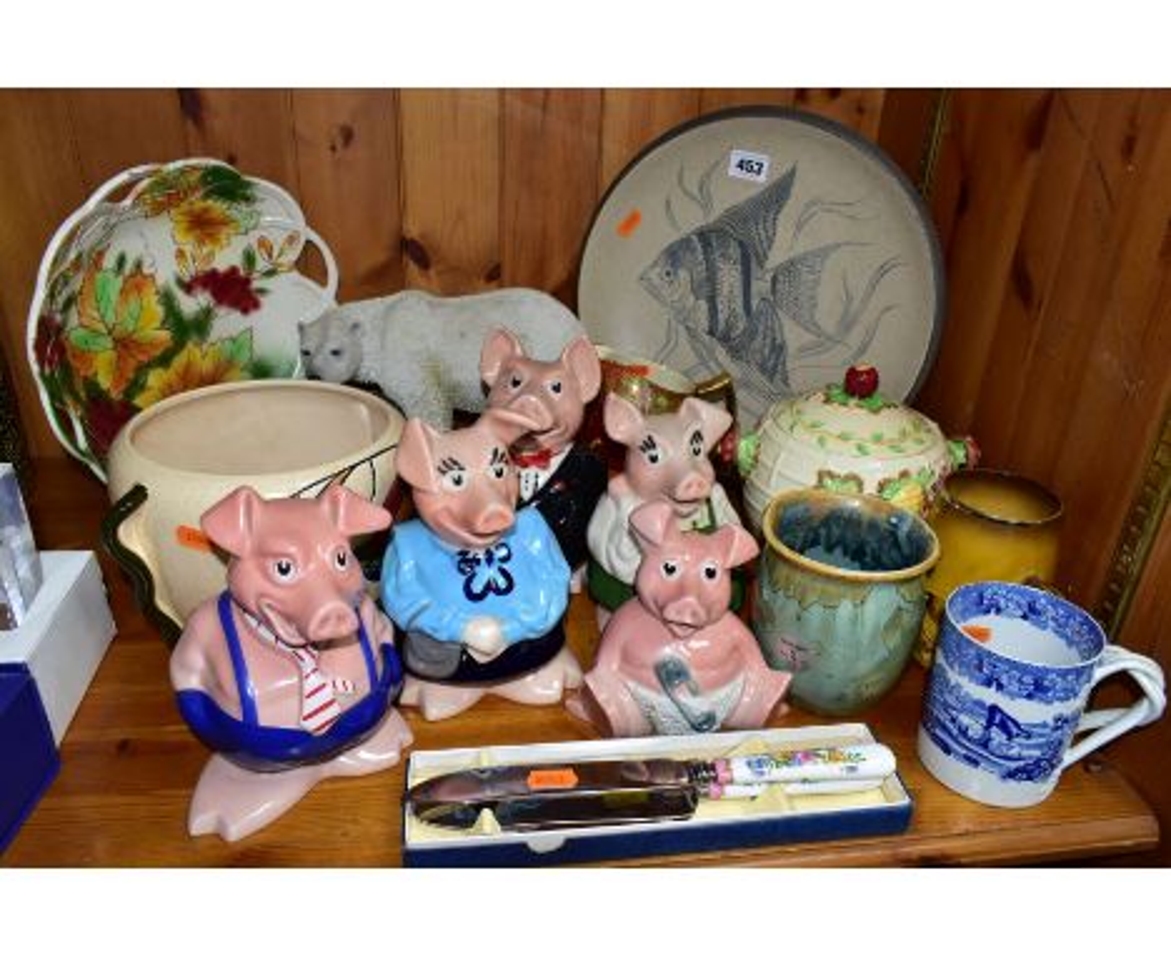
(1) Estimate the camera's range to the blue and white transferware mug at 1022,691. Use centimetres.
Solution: 82.0 centimetres
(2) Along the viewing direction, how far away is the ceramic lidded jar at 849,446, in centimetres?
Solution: 93.6 centimetres
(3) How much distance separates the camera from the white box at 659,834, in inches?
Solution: 32.0 inches
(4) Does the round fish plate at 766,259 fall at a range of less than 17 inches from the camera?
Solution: No
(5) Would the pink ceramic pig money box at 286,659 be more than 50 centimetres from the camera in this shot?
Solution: Yes
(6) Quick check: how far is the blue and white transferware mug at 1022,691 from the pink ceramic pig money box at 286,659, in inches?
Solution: 15.0 inches
